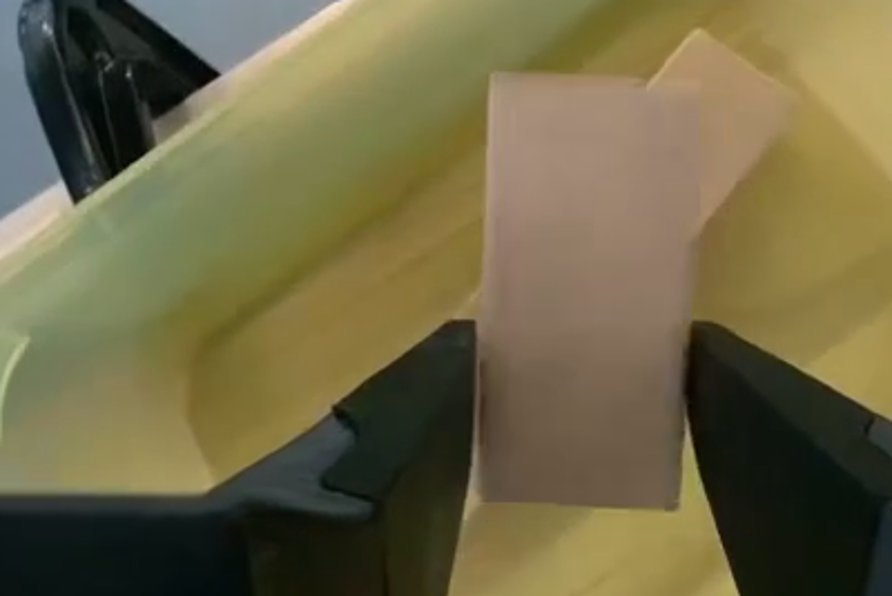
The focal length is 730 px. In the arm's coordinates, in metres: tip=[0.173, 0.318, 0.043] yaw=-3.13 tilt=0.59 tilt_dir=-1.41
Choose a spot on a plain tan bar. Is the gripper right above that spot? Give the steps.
Plain tan bar: pixel (576, 315)
Going straight down, the gripper lands at: (593, 358)
Error right in the picture ≈ -0.002 m
Error up in the picture ≈ 0.005 m
Picture right, in the arm's axes = (cos(yaw), sin(yaw)) = (cos(-3.13), sin(-3.13)) = (-1.000, -0.012)
Picture up, in the arm's axes = (-sin(yaw), cos(yaw)) = (0.012, -1.000)
Move = error right × picture right + error up × picture up = -0.002 × (-1.000, -0.012) + 0.005 × (0.012, -1.000) = (0.002, -0.005) m
Target = tip + move = (0.173, 0.318) + (0.002, -0.005) = (0.175, 0.313) m
Distance to move = √(0.002² + (-0.005)²) = 0.005 m
Lined up (within 0.02 m)? 0.005 < 0.02, so yes
